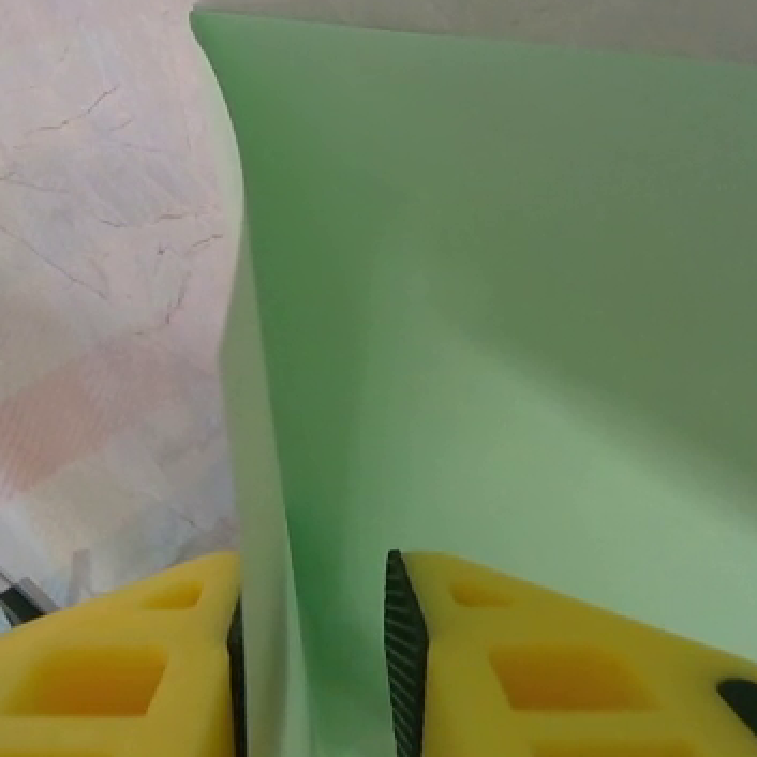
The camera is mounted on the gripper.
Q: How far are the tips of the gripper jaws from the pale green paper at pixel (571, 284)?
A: 5 cm.
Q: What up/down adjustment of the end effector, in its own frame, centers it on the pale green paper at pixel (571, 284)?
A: 3 cm up.
